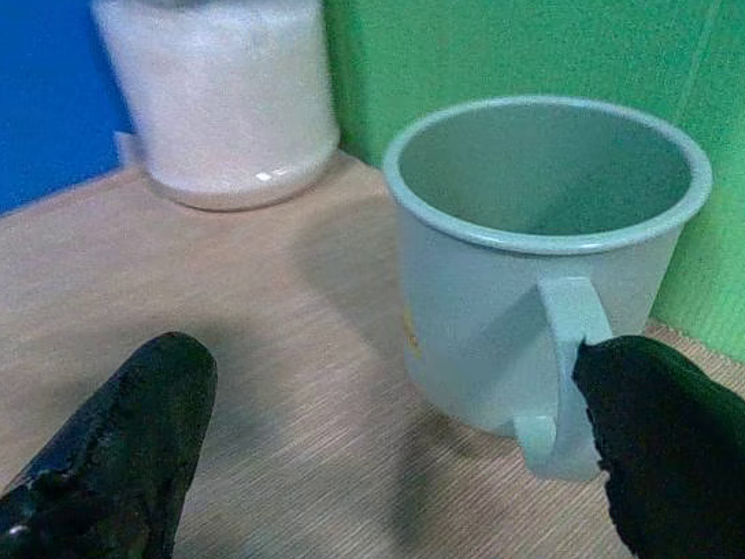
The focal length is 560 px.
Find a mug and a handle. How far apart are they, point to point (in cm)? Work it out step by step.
Mug: pixel (514, 245), depth ≈ 12.8 cm
Handle: pixel (562, 295), depth ≈ 12.7 cm
Offset across the image ≈ 1.6 cm
Depth offset = 12.8 - 12.7 = 0.1 cm
Total distance = sqrt(offset across the image^2 + depth offset^2) = sqrt(1.6^2 + 0.1^2) = 1.6 cm
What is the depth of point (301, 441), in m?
0.189
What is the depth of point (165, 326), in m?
0.242
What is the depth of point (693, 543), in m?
0.070
